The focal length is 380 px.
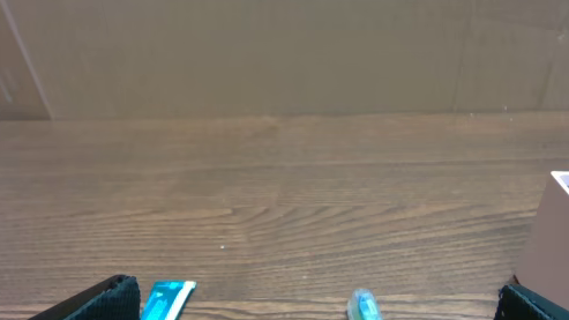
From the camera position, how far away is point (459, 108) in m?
0.591

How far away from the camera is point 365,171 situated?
45.5 centimetres

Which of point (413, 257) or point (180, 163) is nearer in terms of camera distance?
point (413, 257)

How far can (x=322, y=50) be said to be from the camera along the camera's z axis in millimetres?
561

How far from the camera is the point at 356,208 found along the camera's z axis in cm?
39.1

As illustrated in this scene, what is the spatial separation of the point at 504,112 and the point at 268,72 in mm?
388

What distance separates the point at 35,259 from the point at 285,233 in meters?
0.228

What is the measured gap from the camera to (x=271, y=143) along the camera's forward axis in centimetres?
53.0

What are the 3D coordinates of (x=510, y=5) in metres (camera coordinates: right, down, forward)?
(0.323, -0.222, 0.509)

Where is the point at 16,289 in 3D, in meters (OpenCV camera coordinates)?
(-0.222, 0.108, 0.328)

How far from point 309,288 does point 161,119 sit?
1.401 feet

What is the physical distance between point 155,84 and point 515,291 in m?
0.601

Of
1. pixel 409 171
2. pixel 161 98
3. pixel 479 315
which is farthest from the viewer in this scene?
pixel 161 98

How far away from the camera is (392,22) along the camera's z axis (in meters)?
0.534

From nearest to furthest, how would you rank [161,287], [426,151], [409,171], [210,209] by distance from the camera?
[161,287], [210,209], [409,171], [426,151]

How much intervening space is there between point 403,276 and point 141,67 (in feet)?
1.611

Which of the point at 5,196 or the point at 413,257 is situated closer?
the point at 413,257

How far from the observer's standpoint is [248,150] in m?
0.516

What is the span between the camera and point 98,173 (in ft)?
1.595

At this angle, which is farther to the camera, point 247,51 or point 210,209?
point 247,51

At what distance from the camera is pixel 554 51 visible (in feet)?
1.756

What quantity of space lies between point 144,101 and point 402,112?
41.6 centimetres

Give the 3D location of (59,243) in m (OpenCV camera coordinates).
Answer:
(-0.215, 0.080, 0.376)
